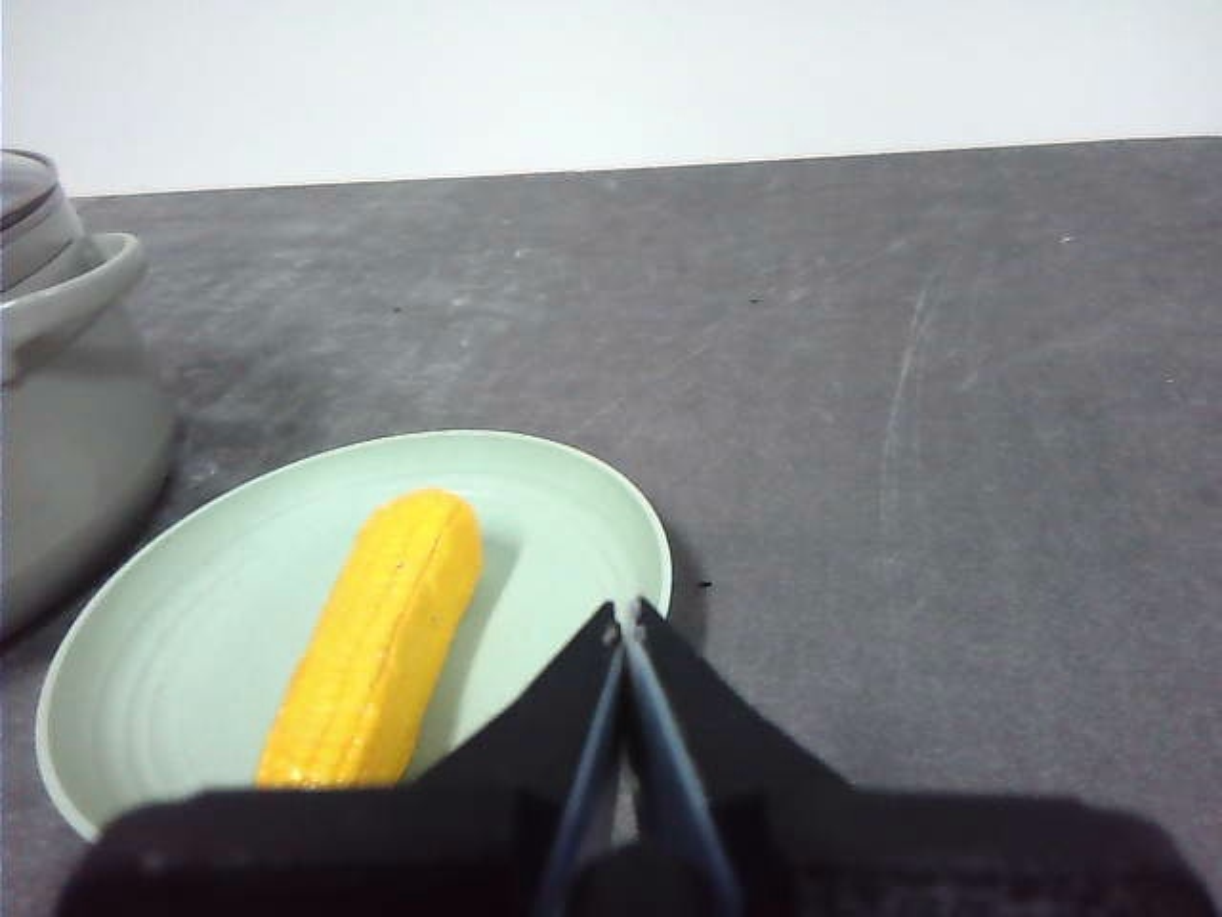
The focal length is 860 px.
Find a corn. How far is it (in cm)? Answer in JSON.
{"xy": [346, 726], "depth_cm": 22.9}
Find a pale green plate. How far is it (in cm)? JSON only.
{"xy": [172, 669], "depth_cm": 29.6}
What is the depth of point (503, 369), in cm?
47.1
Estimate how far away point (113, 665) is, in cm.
28.9
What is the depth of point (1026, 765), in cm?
24.0
